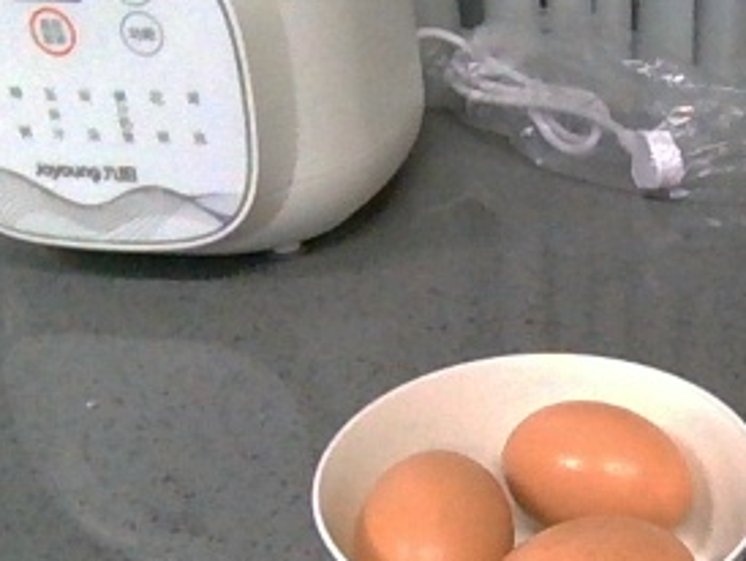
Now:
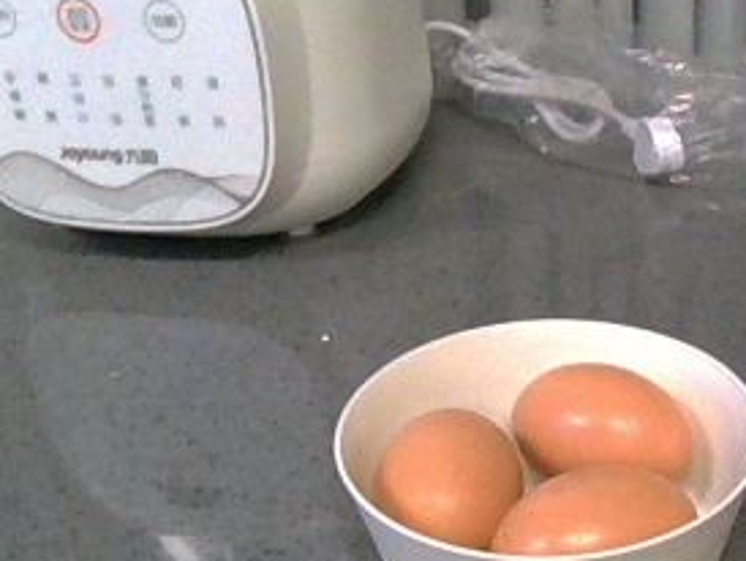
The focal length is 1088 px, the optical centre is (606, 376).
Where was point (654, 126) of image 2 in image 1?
[653, 139]
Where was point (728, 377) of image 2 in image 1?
[728, 415]
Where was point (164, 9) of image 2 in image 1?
[142, 21]
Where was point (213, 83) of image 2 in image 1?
[194, 97]
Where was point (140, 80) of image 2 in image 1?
[117, 95]
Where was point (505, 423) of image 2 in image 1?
[494, 465]
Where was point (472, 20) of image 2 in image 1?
[466, 27]
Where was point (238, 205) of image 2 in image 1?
[220, 224]
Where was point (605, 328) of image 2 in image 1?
[601, 362]
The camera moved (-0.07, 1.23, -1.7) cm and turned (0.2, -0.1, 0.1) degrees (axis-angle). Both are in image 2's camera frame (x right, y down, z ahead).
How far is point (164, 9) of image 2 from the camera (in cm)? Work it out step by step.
In image 1: (142, 21)
Lens distortion: small
Without the rotation = (142, 21) rotated by (-0.2, 0.1, -0.1) degrees = (144, 26)
Parallax in x = 144 - 164 = -20 px
Pixels from centre = 144 - 606 = -462 px
Depth = (focal length * move right - pixels from centre * move ahead) / parallax = (1088 * (-0.07) - (-462) * (-1.7)) / (-20) = (-76.16 - 785.4) / (-20) = -861.56 / (-20) = 43.1 cm
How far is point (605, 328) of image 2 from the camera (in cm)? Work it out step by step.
In image 1: (601, 362)
Lens distortion: small
Without the rotation = (601, 362) rotated by (-0.2, 0.1, -0.1) degrees = (603, 366)
Parallax in y = 366 - 328 = 38 px
Pixels from centre = 366 - 376 = -10 px
Depth = (focal length * move down - pixels from centre * move ahead) / parallax = (1088 * 1.23 - (-10) * (-1.7)) / 38 = (1338.24 - 17) / 38 = 1321.24 / 38 = 34.8 cm
